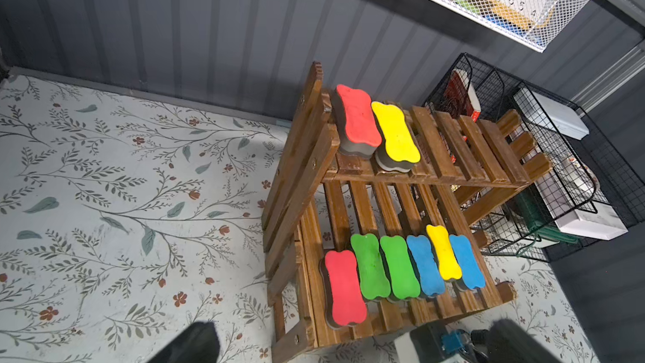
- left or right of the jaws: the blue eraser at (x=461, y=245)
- right
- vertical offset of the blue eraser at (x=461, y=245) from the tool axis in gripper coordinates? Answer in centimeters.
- down by 17.6 centimeters
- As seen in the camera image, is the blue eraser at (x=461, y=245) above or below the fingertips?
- above
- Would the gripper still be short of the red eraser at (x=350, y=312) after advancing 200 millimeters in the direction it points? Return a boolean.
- false
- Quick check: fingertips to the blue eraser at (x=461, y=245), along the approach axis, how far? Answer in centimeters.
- 25.0 centimeters
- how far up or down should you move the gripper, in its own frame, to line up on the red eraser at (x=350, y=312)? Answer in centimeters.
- down by 15.3 centimeters
